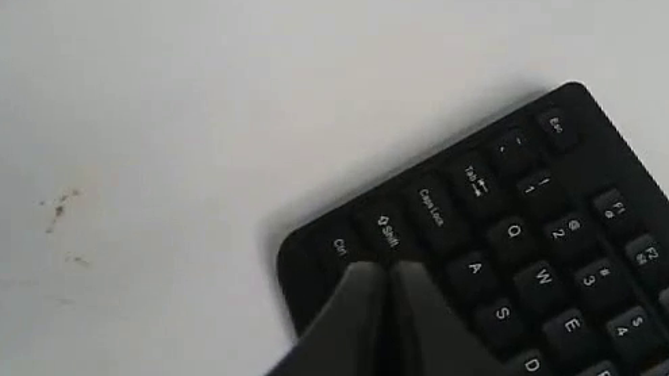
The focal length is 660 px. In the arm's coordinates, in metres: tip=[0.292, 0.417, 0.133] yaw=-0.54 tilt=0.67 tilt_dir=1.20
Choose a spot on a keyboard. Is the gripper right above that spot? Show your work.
Keyboard: at (548, 237)
Going straight down, the gripper lands at: (421, 356)
Error right in the image: about 0.047 m
Error up in the image: about 0.042 m
Image right, in the arm's axes = (cos(yaw), sin(yaw)) = (cos(-0.54), sin(-0.54)) = (0.858, -0.514)
Image up, in the arm's axes = (-sin(yaw), cos(yaw)) = (0.514, 0.858)
Move = error right * image right + error up * image up = 0.047 * (0.858, -0.514) + 0.042 * (0.514, 0.858) = (0.062, 0.012) m
Target = tip + move = (0.292, 0.417) + (0.062, 0.012) = (0.354, 0.429) m
Length of the move = sqrt(0.062^2 + 0.012^2) = 0.063 m
Lined up (within 0.02 m)? 0.063 >= 0.02, so no
